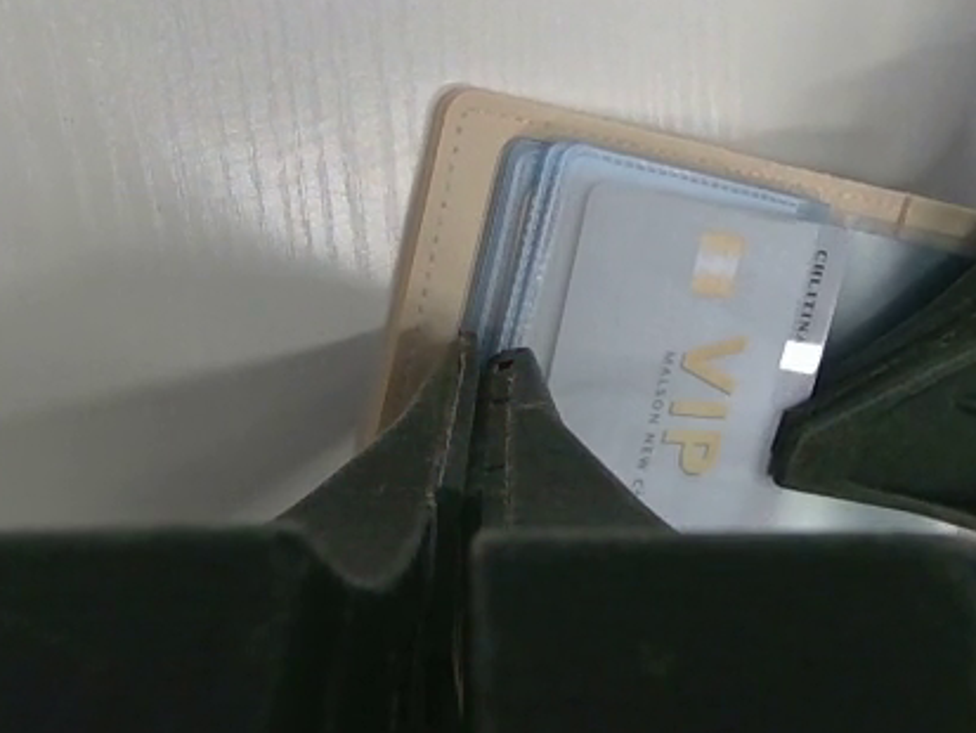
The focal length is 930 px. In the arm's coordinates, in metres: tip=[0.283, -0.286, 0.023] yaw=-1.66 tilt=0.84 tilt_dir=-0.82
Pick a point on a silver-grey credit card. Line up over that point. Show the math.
Silver-grey credit card: at (698, 306)
Where the gripper would land: (465, 350)
Gap right in the image ~ 0.041 m
Gap up in the image ~ 0.004 m
Image right, in the arm's axes = (cos(yaw), sin(yaw)) = (cos(-1.66), sin(-1.66)) = (-0.089, -0.996)
Image up, in the arm's axes = (-sin(yaw), cos(yaw)) = (0.996, -0.089)
Move = gap right * image right + gap up * image up = 0.041 * (-0.089, -0.996) + 0.004 * (0.996, -0.089) = (0.000, -0.041) m
Goal = tip + move = (0.283, -0.286) + (0.000, -0.041) = (0.283, -0.327) m
Distance to move = sqrt(0.000**2 + (-0.041)**2) = 0.041 m
Lined up to begin with (within 0.02 m)? 0.041 >= 0.02, so no
